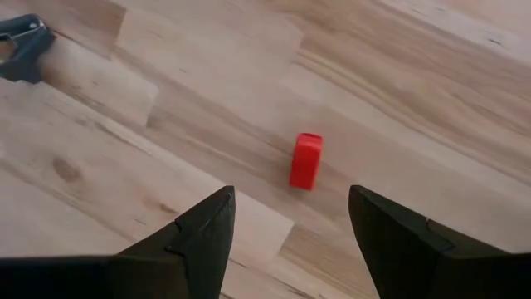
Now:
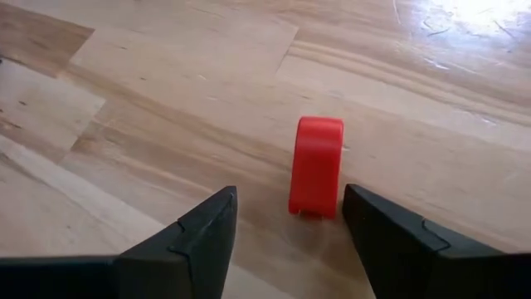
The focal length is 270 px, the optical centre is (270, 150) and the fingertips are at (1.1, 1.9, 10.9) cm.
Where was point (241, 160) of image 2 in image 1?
[260, 145]
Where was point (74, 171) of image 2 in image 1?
[155, 142]
